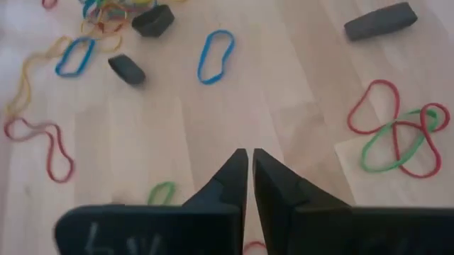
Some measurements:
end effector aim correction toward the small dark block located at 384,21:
Right: 144 millimetres, up: 73 millimetres
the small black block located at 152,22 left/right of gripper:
Left
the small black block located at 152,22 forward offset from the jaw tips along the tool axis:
220 millimetres
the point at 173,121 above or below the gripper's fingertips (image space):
Above
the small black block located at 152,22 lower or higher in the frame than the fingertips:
Higher
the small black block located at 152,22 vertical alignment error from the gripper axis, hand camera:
Up: 77 millimetres
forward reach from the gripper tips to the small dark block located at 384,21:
151 millimetres
